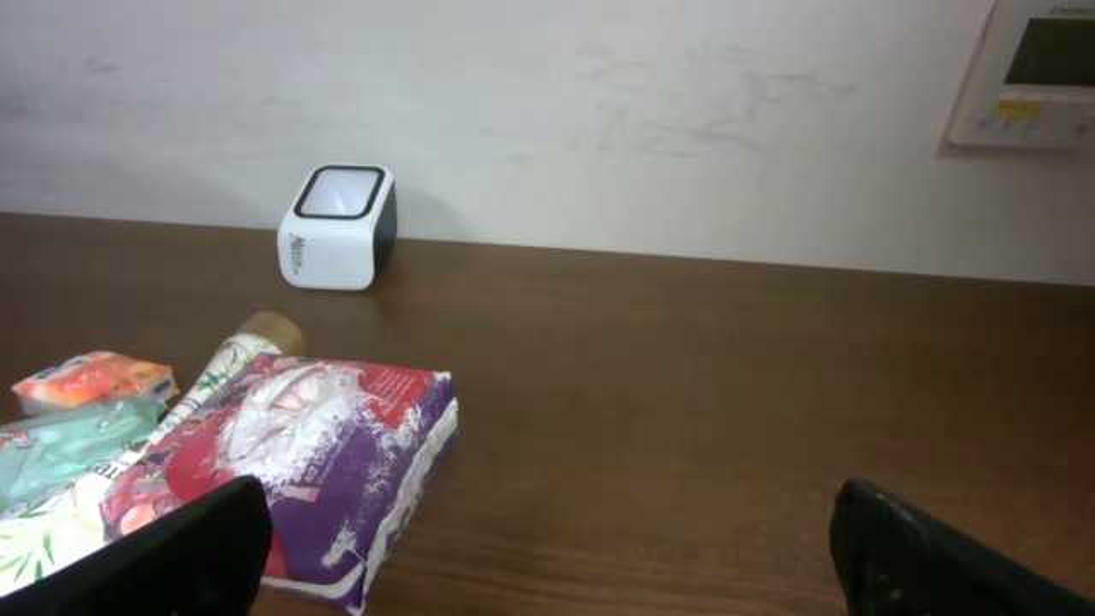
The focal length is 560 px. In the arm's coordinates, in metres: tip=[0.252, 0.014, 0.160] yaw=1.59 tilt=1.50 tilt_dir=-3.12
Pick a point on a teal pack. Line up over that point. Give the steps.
Teal pack: at (55, 444)
Where the gripper would land: below the picture
Error right in the picture ≈ -0.253 m
Error up in the picture ≈ 0.149 m
Picture right, in the arm's axes = (cos(yaw), sin(yaw)) = (cos(1.59), sin(1.59)) = (-0.019, 1.000)
Picture up, in the arm's axes = (-sin(yaw), cos(yaw)) = (-1.000, -0.019)
Move = error right × picture right + error up × picture up = -0.253 × (-0.019, 1.000) + 0.149 × (-1.000, -0.019) = (-0.144, -0.256) m
New position = tip + move = (0.252, 0.014) + (-0.144, -0.256) = (0.108, -0.242) m
Length of the move = √((-0.144)² + (-0.256)²) = 0.294 m
Already lined up (within 0.02 m)? 0.294 ≥ 0.02, so no
